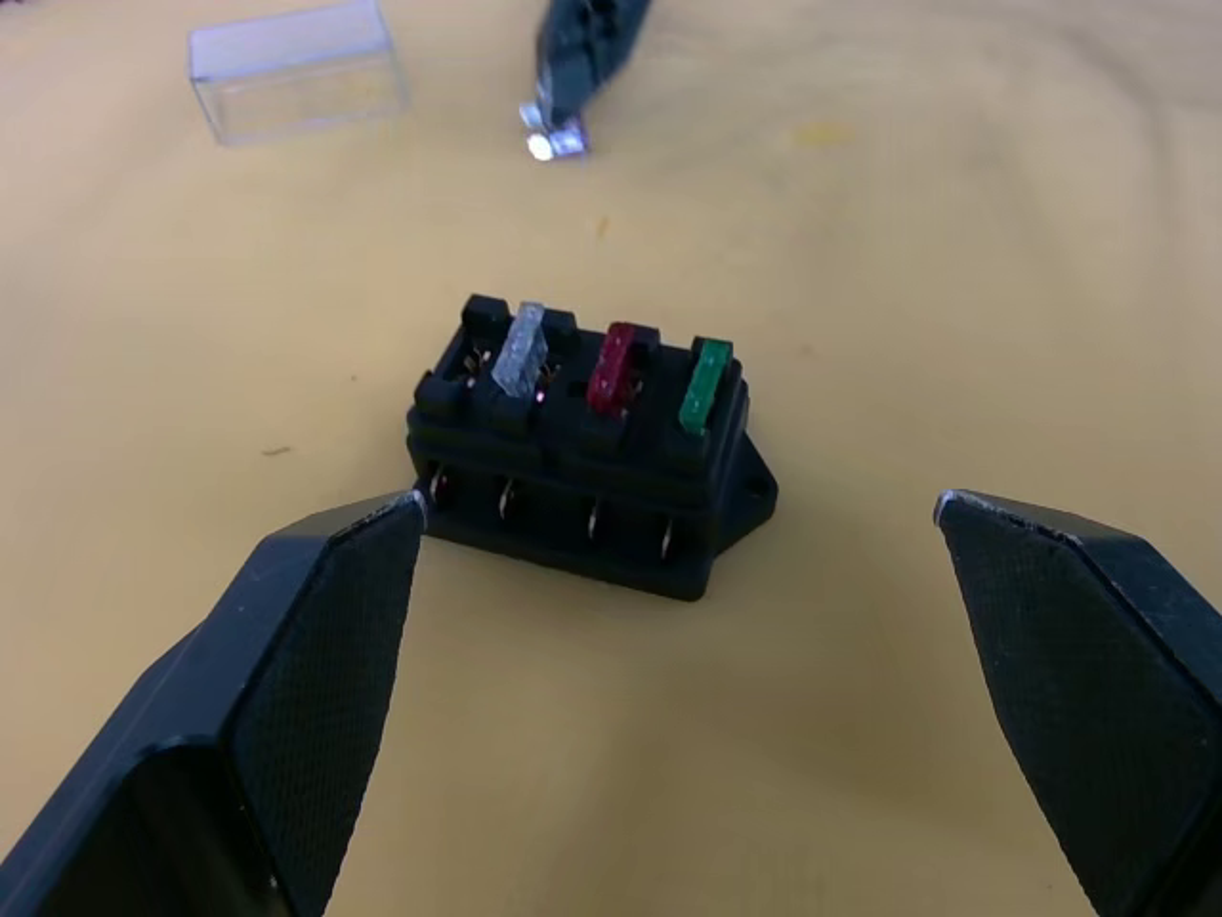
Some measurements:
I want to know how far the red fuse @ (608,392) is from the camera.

Approximately 131 mm.

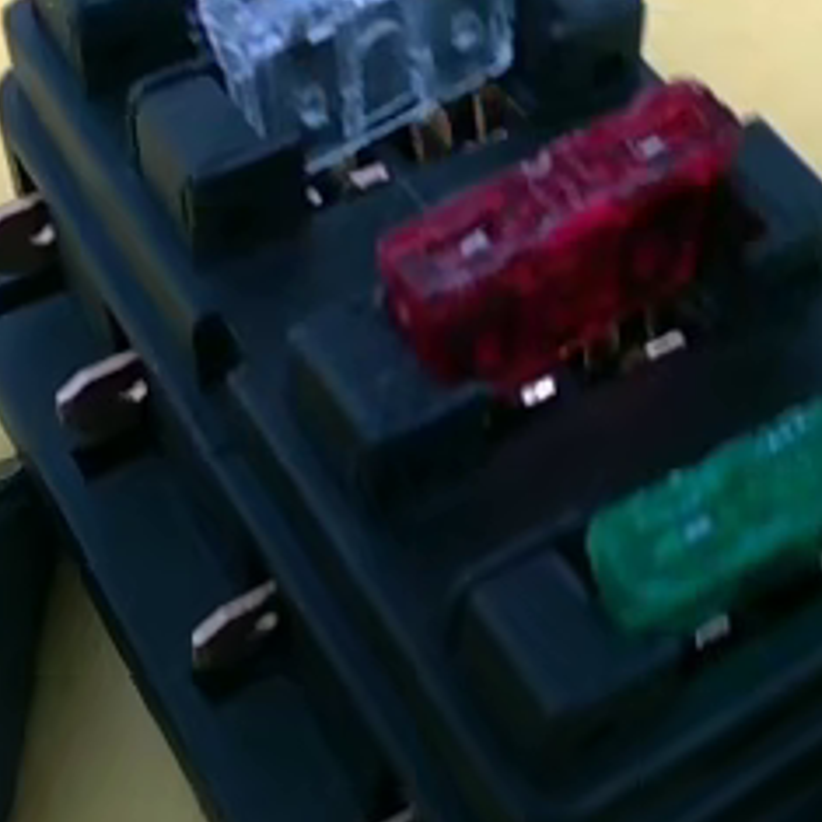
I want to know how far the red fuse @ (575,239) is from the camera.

Approximately 76 mm.

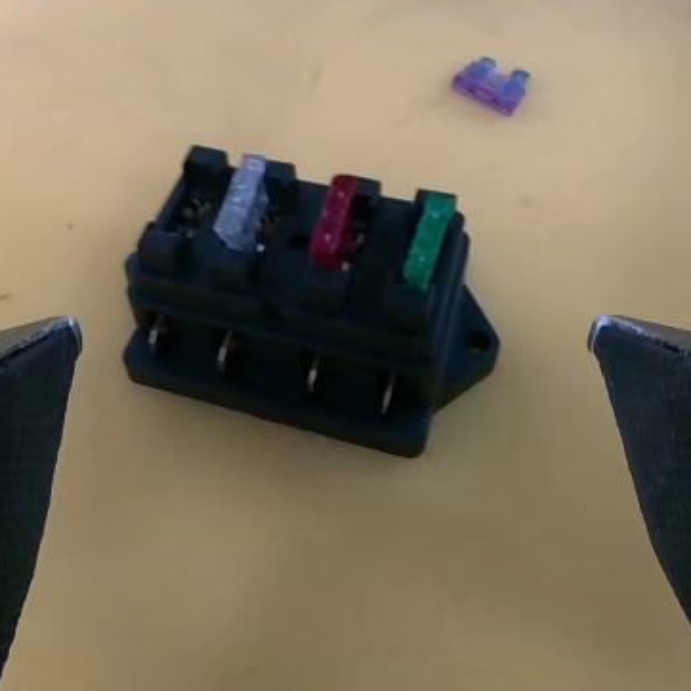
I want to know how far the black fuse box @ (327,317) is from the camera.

Approximately 133 mm.

